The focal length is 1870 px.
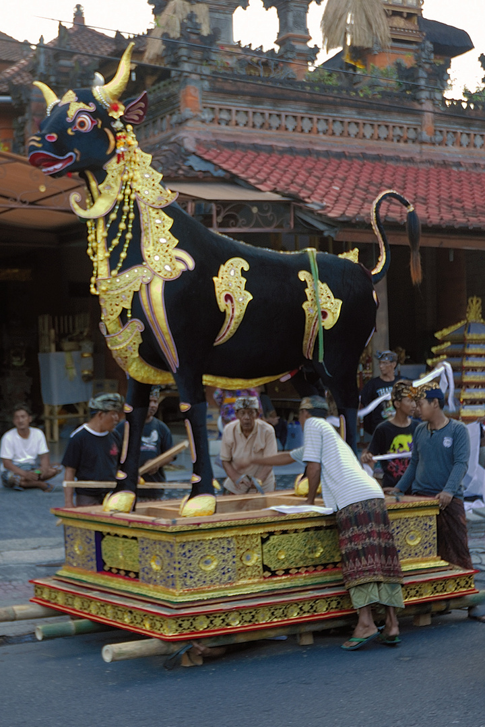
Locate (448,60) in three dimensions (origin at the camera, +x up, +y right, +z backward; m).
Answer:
(8.24, 5.59, -50.75)

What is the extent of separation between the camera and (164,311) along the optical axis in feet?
32.3

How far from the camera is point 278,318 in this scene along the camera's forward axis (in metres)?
10.6

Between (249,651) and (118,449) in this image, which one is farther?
(118,449)

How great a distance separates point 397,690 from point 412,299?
77.0 feet

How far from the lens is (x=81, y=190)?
66.3ft

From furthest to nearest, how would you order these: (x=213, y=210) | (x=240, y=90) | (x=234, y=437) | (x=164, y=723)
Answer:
(x=240, y=90)
(x=213, y=210)
(x=234, y=437)
(x=164, y=723)

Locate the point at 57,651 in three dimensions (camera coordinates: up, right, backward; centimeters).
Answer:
(-159, -102, -1031)

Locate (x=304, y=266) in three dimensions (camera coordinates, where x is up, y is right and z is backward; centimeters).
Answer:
(57, 36, -1094)

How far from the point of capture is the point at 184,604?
30.3 feet

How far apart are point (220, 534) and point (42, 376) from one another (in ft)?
57.6

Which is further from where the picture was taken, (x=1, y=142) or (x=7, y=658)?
(x=1, y=142)

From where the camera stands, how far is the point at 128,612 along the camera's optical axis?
965cm

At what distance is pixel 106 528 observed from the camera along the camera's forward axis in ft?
33.8

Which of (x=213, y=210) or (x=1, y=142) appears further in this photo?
(x=1, y=142)

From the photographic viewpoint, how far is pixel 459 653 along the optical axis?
32.2 ft

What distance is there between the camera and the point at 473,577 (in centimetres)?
1158

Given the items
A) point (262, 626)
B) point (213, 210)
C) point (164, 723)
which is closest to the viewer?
point (164, 723)

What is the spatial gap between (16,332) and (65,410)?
278 centimetres

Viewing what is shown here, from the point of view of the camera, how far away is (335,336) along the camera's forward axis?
11.0 metres

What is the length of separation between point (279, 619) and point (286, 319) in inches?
72.0

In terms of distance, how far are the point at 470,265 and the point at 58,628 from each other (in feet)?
71.0

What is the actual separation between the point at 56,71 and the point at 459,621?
20546 millimetres
